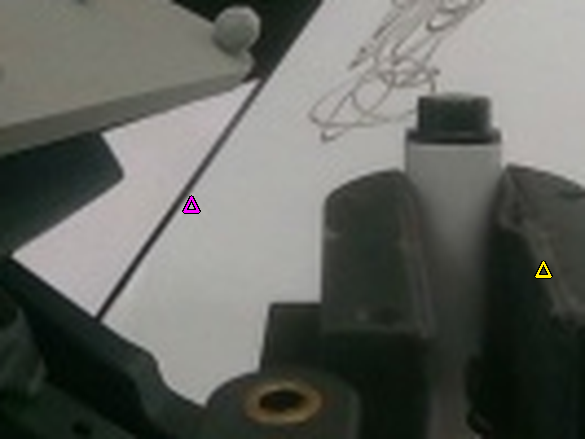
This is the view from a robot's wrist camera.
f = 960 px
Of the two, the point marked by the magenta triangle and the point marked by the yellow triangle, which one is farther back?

The point marked by the magenta triangle

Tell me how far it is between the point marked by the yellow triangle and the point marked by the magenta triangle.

25.6 cm

